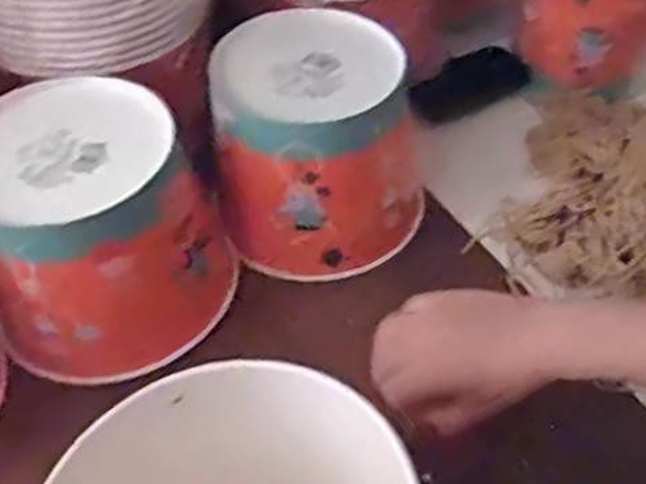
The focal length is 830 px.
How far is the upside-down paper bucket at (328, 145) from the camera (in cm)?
60.3
